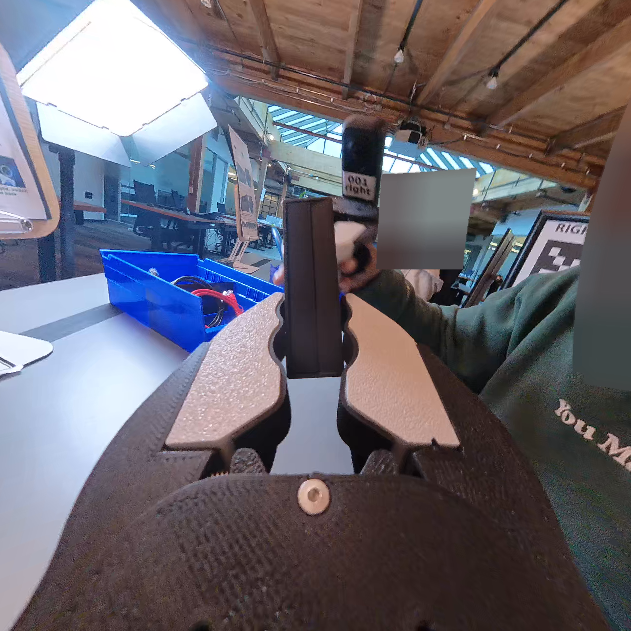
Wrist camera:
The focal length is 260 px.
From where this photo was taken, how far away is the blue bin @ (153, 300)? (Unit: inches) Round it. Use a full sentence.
Looking through the camera, the blue bin @ (153, 300) is about 17 in away.
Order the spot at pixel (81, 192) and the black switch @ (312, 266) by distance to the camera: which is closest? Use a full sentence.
Of the spot at pixel (81, 192) and the black switch @ (312, 266), the camera is closer to the black switch @ (312, 266).
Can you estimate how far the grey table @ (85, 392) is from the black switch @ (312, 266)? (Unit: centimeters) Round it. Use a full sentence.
The distance of the black switch @ (312, 266) from the grey table @ (85, 392) is about 33 cm.
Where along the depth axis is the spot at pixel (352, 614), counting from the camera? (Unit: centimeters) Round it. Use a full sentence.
The range from the camera to the spot at pixel (352, 614) is 4 cm.
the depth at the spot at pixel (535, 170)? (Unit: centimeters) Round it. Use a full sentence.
Along the camera's viewing axis, the spot at pixel (535, 170) is 442 cm out.
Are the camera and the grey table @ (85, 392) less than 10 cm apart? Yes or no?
no
